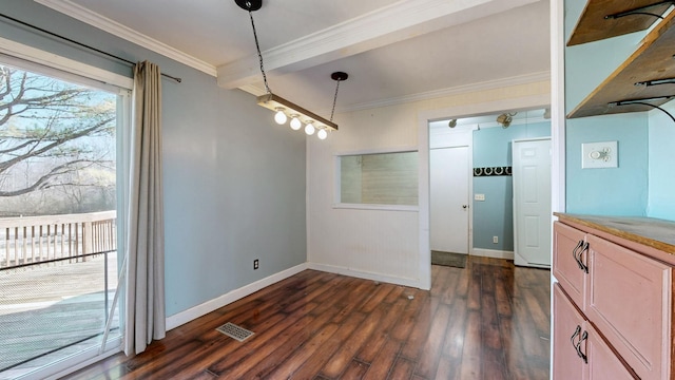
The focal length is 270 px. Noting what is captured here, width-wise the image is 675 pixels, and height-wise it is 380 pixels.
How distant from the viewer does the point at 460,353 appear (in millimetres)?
2057

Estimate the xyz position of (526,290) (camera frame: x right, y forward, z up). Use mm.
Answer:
(2333, 3271, -1241)

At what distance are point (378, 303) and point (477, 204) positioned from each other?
3030 mm

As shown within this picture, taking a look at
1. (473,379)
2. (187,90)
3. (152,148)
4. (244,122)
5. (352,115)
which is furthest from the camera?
(352,115)

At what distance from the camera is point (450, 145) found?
16.6ft

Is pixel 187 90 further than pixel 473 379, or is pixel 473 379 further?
pixel 187 90

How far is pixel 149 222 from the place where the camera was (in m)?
2.12

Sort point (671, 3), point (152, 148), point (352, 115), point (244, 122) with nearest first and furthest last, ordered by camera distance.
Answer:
point (671, 3)
point (152, 148)
point (244, 122)
point (352, 115)

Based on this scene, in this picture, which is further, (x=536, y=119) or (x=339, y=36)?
(x=536, y=119)

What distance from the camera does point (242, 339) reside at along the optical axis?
88.0 inches

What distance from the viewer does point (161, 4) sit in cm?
178

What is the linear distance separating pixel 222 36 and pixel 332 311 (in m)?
2.73

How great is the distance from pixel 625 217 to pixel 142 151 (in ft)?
9.56

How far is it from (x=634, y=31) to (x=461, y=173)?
4137 millimetres

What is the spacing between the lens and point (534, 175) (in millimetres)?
4293

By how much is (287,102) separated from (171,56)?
127cm

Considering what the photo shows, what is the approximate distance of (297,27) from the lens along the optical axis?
6.63 feet

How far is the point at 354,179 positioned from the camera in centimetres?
401

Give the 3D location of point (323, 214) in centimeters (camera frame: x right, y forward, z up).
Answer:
(-22, 412, -39)

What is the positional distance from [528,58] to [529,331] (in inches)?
97.1

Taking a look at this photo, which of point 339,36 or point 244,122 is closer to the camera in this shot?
point 339,36

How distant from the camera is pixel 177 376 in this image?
5.86 ft

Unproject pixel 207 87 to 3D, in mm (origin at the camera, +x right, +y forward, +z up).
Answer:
(-1324, 2699, 1046)
